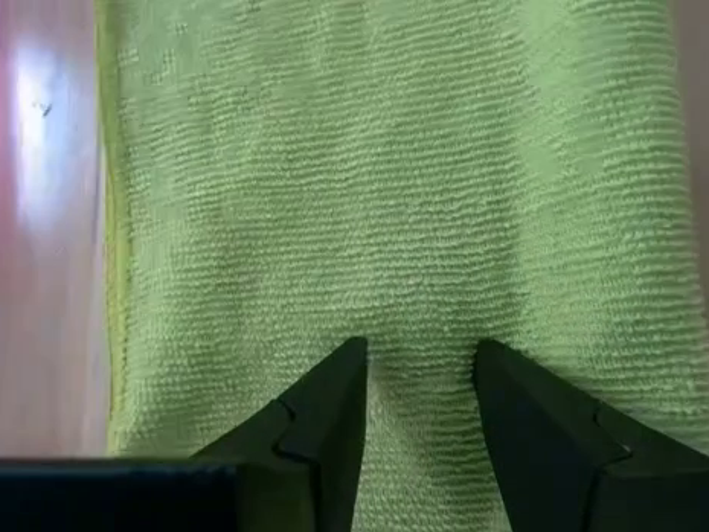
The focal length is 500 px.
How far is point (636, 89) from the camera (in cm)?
8.7
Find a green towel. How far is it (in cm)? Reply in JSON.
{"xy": [398, 182], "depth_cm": 10.6}
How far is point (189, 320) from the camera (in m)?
0.11
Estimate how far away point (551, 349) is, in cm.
9.6
